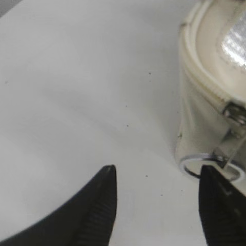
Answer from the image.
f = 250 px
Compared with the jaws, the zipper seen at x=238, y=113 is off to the right.
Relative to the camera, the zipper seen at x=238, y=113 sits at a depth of 0.104 meters.
